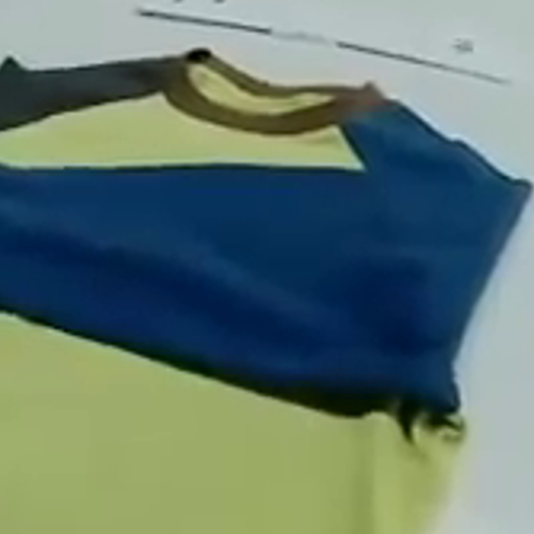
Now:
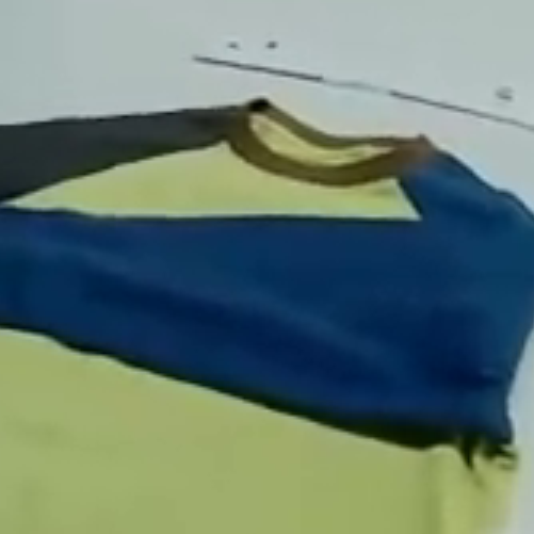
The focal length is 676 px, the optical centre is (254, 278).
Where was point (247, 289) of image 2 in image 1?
[171, 242]
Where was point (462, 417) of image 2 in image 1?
[402, 383]
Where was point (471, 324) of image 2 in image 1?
[416, 282]
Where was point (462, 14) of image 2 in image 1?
out of view
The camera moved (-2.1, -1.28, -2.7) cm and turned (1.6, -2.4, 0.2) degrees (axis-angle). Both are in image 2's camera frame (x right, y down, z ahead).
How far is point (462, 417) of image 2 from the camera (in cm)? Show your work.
In image 1: (402, 383)
Lens distortion: too large to triangulate
Estimated depth ≈ 25.5 cm
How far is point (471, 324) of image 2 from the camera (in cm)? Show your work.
In image 1: (416, 282)
Lens distortion: too large to triangulate
Estimated depth ≈ 29.0 cm
